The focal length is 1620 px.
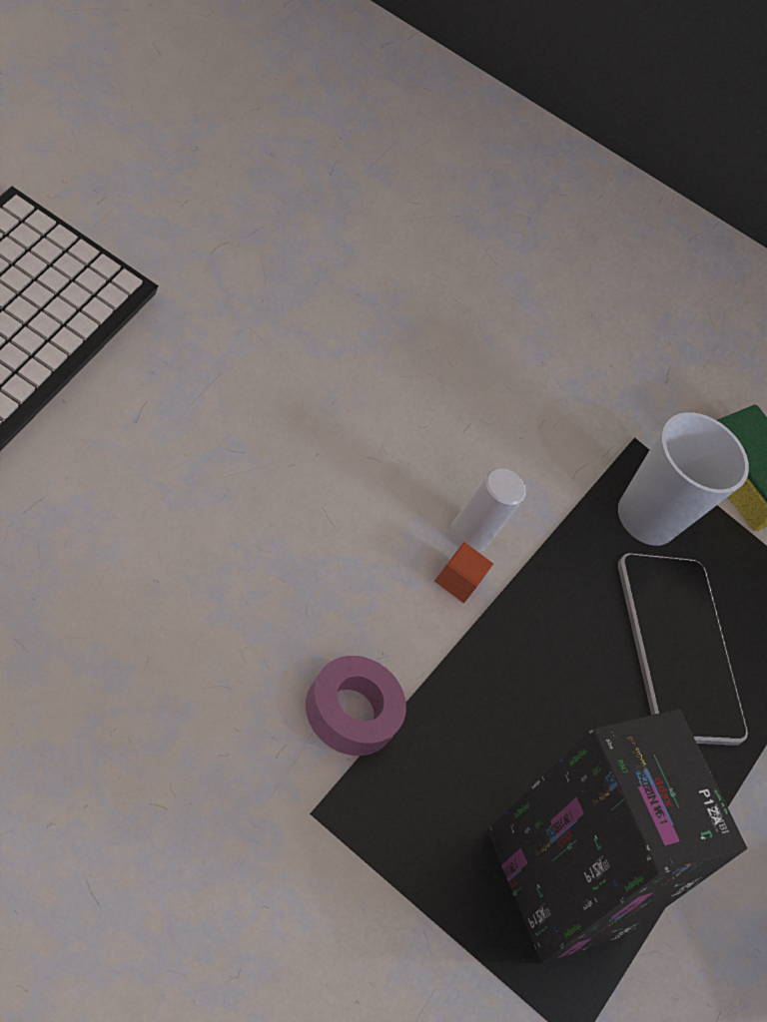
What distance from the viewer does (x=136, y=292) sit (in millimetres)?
1164

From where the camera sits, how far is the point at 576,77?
4.725 ft

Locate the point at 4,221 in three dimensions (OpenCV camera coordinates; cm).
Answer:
(-27.0, -20.6, 115.3)

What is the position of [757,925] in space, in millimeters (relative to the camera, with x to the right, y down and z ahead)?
(248, 275, 1075)

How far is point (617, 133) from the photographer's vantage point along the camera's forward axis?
4.797ft

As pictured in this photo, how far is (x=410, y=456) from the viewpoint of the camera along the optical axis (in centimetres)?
119.1

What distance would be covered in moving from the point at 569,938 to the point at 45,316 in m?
0.542

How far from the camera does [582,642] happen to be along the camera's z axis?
3.776 ft

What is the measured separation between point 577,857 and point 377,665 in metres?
0.188

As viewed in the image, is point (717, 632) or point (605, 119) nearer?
point (717, 632)

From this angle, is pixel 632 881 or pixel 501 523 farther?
pixel 501 523

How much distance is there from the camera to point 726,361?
1375 mm

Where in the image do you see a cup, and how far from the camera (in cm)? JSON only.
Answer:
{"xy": [669, 491], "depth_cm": 116.7}

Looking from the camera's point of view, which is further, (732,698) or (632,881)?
(732,698)

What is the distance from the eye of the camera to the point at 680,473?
1150mm

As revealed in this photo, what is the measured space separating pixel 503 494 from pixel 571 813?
25.1cm

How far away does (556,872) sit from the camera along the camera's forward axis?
97.3cm

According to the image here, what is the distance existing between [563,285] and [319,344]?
0.248 m
